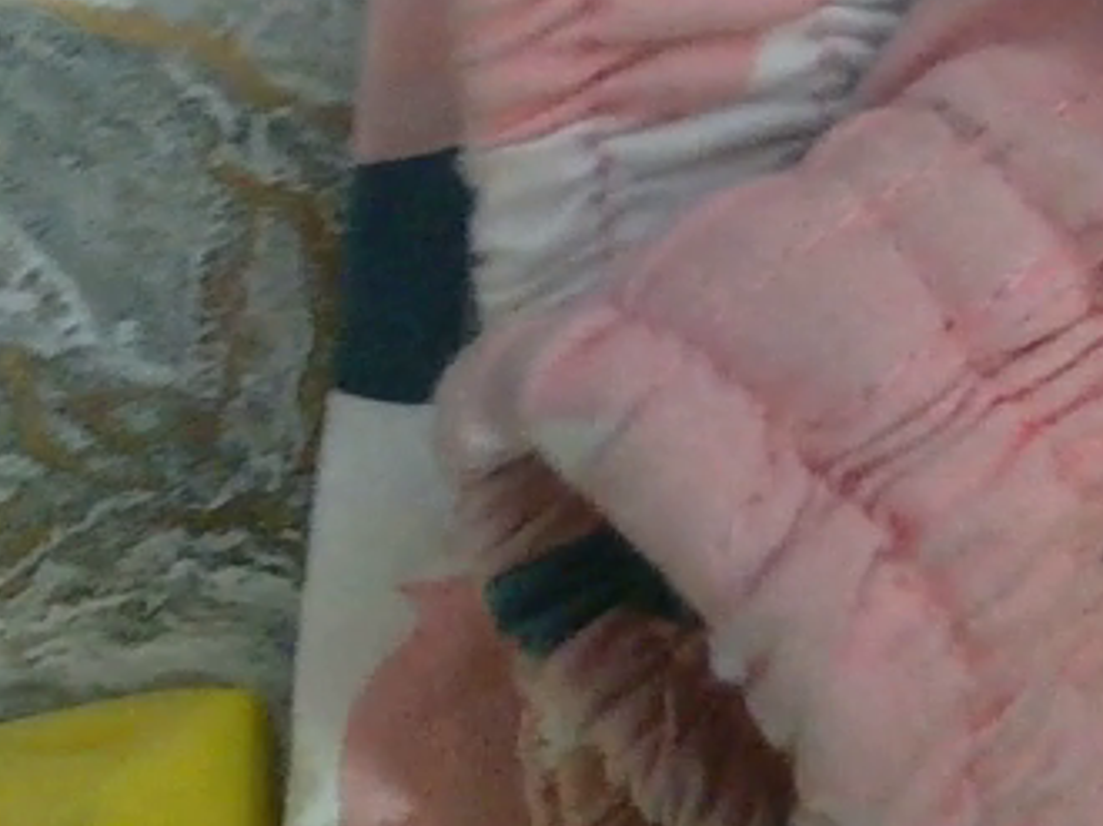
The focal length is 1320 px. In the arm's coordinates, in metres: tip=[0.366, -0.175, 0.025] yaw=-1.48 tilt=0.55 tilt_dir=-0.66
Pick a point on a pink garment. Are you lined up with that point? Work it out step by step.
Pink garment: pixel (904, 399)
Where the gripper would land: (703, 736)
Gap right in the image: about -0.001 m
Gap up in the image: about 0.029 m
Image right, in the arm's axes = (cos(yaw), sin(yaw)) = (cos(-1.48), sin(-1.48)) = (0.091, -0.996)
Image up, in the arm's axes = (-sin(yaw), cos(yaw)) = (0.996, 0.091)
Move = gap right * image right + gap up * image up = -0.001 * (0.091, -0.996) + 0.029 * (0.996, 0.091) = (0.029, 0.004) m
Goal = tip + move = (0.366, -0.175) + (0.029, 0.004) = (0.395, -0.171) m
Distance to move = sqrt(0.029^2 + 0.004^2) = 0.029 m
Lined up (within 0.02 m)? 0.029 >= 0.02, so no
